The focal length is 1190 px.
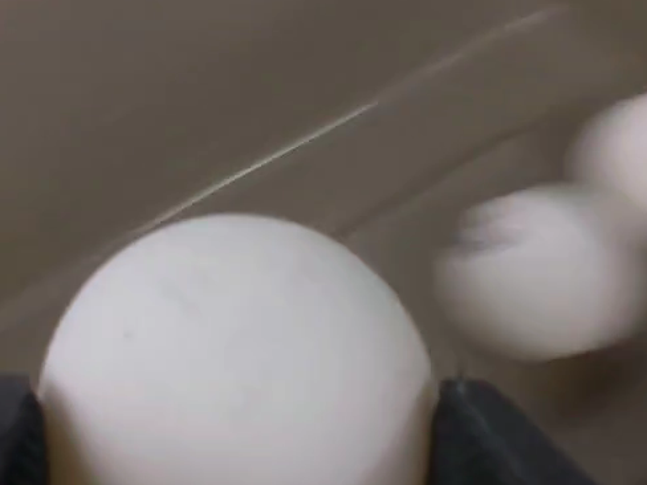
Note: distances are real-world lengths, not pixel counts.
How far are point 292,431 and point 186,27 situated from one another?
214 mm

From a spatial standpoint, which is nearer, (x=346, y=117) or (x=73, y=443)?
(x=73, y=443)

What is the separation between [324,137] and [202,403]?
263 millimetres

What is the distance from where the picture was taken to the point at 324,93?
0.357m

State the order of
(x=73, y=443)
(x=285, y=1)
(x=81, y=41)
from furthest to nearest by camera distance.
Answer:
(x=285, y=1)
(x=81, y=41)
(x=73, y=443)

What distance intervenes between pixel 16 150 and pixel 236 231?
190mm

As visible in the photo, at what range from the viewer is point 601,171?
0.319m

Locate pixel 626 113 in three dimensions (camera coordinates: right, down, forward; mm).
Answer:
(81, -35, 328)

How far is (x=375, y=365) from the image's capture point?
0.116 m

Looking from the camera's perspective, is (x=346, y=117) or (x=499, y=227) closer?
(x=499, y=227)

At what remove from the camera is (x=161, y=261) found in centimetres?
11.9

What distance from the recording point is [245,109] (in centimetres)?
34.1

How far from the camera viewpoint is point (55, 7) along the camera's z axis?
28.1 cm

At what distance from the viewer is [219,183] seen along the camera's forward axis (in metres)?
0.353

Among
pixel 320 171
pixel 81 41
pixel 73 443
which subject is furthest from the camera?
pixel 320 171

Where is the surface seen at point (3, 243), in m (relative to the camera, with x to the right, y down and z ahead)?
(-0.086, 0.000, 0.316)

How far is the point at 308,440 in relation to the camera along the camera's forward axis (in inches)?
4.33

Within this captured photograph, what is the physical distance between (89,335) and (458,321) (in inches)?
8.67

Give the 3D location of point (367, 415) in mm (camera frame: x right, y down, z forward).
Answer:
(4, 16, 113)

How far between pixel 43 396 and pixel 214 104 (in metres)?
0.221

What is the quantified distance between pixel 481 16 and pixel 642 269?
0.096m

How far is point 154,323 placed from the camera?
0.114m
